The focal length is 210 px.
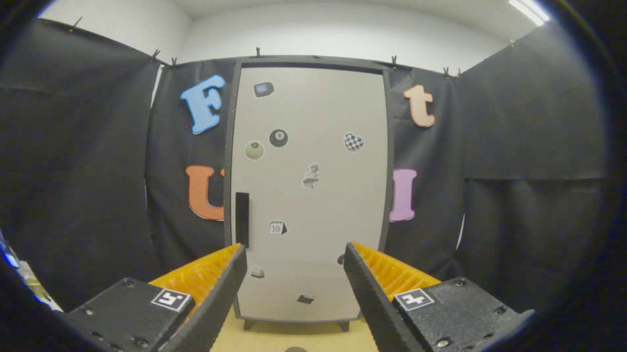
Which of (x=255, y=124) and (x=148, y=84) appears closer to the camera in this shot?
(x=255, y=124)

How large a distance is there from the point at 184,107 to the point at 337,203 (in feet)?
3.492

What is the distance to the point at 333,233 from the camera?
49.1 cm

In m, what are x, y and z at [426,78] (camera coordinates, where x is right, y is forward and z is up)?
(0.719, 1.068, 0.676)

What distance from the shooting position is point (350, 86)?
49.2cm

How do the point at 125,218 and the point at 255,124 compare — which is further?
the point at 125,218

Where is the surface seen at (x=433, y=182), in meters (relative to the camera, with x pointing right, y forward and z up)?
(0.668, 1.062, -0.046)

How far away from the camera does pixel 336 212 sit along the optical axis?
490 millimetres

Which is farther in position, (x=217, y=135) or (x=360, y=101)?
(x=217, y=135)

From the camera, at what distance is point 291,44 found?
1203mm

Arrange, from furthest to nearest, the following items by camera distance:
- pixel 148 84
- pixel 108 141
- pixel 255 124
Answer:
pixel 148 84 → pixel 108 141 → pixel 255 124

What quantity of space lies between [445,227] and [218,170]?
1.301 meters

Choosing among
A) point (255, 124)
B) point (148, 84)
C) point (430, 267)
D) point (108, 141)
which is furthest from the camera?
point (430, 267)

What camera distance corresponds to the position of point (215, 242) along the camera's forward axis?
0.950 meters

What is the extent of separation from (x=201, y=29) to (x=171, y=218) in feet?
5.817

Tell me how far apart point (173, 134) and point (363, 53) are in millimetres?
1314

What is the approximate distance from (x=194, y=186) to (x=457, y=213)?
147.3cm

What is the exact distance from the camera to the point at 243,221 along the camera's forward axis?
477mm

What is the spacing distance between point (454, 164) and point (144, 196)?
5.774ft

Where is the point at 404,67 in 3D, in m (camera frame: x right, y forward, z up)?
(0.576, 1.074, 0.750)

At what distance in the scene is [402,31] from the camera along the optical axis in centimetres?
119.0

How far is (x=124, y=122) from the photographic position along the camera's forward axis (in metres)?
0.772

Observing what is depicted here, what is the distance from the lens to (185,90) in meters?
0.992
